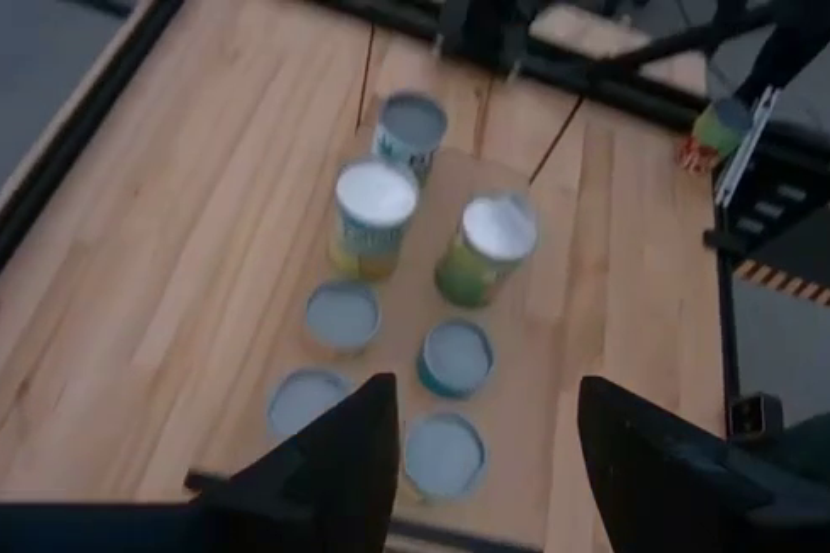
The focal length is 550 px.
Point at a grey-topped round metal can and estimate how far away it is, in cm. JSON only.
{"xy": [409, 128], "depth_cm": 49.6}
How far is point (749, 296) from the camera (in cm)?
188.0
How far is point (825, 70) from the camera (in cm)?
260.5
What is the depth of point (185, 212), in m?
0.54
